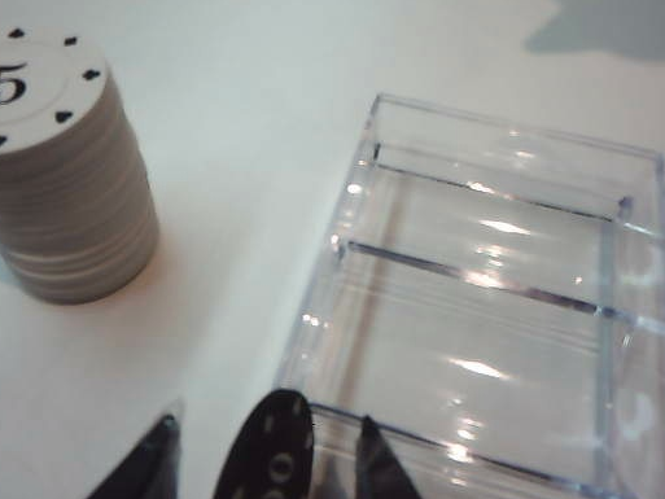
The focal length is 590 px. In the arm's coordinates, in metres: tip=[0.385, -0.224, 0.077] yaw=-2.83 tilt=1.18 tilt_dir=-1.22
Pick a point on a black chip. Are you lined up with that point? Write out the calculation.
Black chip: at (270, 467)
Spot straight below the gripper: (269, 447)
Gap right in the picture ~ 0.000 m
Gap up in the picture ~ -0.002 m
Picture right, in the arm's axes = (cos(yaw), sin(yaw)) = (cos(-2.83), sin(-2.83)) = (-0.952, -0.307)
Picture up, in the arm's axes = (-sin(yaw), cos(yaw)) = (0.307, -0.952)
Move = gap right * picture right + gap up * picture up = 0.000 * (-0.952, -0.307) + (-0.002) * (0.307, -0.952) = (-0.001, 0.002) m
New position = tip + move = (0.385, -0.224) + (-0.001, 0.002) = (0.384, -0.222) m
Distance to move = sqrt((-0.001)**2 + 0.002**2) = 0.002 m
Lined up (within 0.02 m)? 0.002 < 0.02, so yes
